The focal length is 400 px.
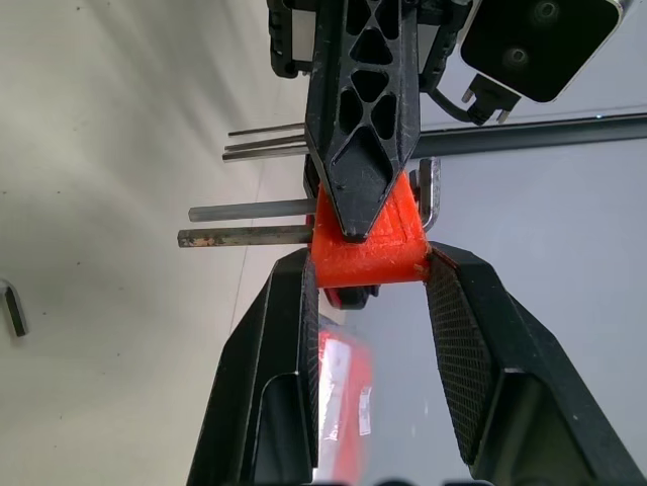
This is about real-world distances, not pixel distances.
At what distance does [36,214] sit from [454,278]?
183mm

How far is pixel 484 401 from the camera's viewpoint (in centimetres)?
6.3

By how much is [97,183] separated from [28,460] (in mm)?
132

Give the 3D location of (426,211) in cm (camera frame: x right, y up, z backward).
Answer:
(2.9, 0.8, -10.6)

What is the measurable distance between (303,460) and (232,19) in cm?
38.2

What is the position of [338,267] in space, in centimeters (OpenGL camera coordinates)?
(0.5, -0.6, -9.7)

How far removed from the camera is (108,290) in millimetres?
214

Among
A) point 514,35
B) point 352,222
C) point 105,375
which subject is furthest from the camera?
point 105,375

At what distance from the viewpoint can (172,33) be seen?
10.89 inches

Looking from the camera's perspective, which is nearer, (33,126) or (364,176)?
(364,176)

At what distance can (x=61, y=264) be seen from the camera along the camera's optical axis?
7.35 inches

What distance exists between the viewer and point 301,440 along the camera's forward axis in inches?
2.58

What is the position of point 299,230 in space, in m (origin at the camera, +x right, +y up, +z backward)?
(-0.005, 0.003, -0.109)

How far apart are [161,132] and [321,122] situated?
0.197 meters

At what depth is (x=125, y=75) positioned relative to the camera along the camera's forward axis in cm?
23.4

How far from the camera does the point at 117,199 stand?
0.225m

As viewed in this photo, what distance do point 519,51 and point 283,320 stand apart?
0.425ft

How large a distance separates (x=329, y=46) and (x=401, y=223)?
51mm

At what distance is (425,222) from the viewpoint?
10.6 cm

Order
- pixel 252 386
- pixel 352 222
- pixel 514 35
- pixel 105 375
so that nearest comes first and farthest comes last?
pixel 252 386 < pixel 352 222 < pixel 514 35 < pixel 105 375

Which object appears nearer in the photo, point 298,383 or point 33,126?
point 298,383

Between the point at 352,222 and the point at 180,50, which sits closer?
the point at 352,222

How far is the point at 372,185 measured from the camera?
0.102 meters
